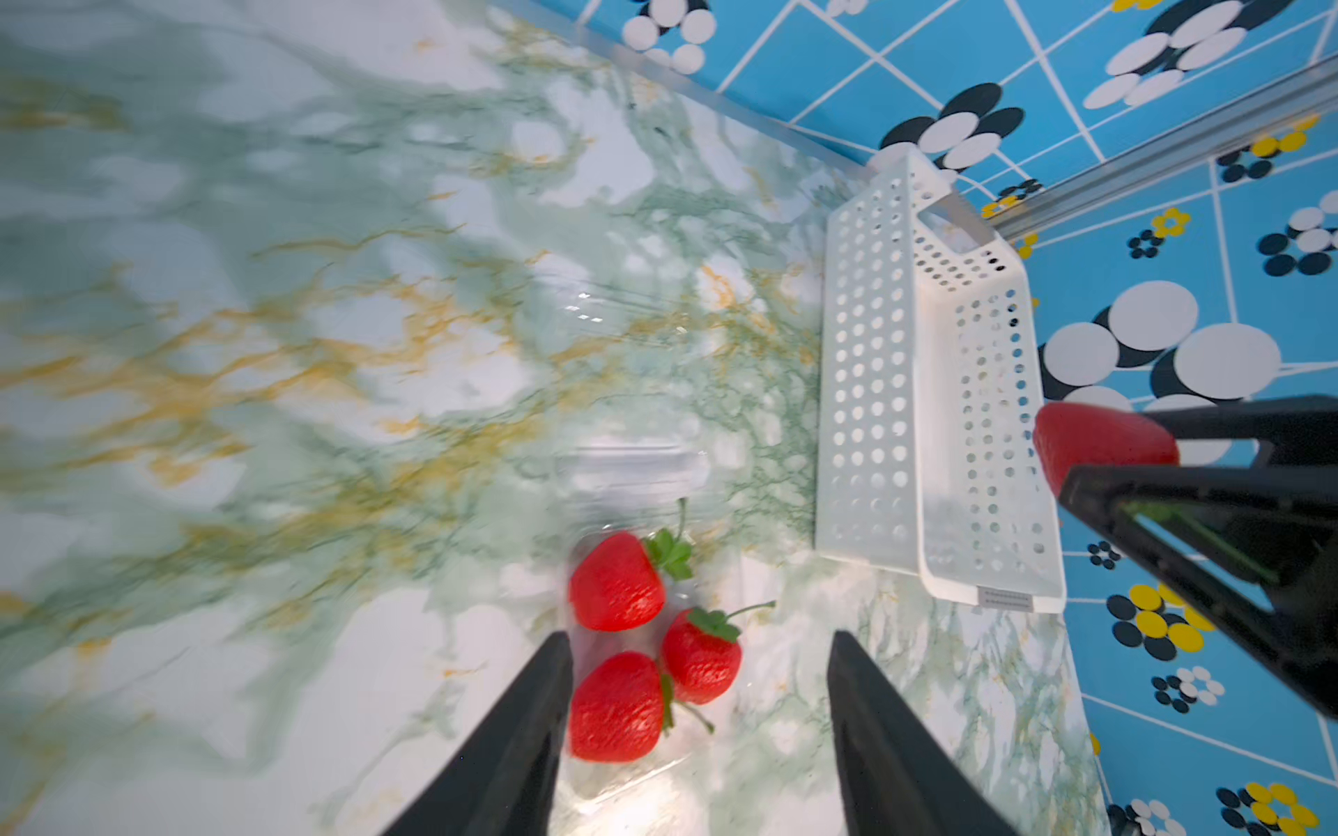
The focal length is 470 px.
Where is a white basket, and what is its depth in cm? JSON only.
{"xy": [936, 503], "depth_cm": 42.7}
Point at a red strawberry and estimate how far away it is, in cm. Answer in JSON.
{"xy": [1084, 433], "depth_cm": 17.9}
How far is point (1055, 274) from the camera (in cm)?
63.4
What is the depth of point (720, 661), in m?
0.233
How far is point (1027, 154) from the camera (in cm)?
53.0
